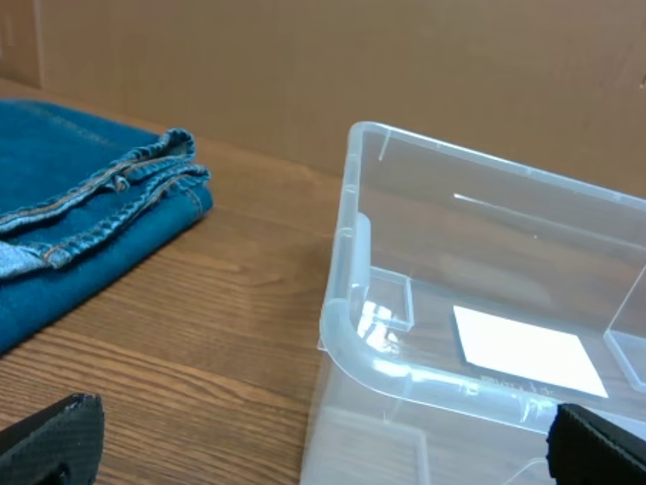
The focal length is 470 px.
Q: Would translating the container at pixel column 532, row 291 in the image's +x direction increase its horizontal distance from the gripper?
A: yes
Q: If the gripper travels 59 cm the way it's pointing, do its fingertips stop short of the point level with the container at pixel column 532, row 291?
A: no
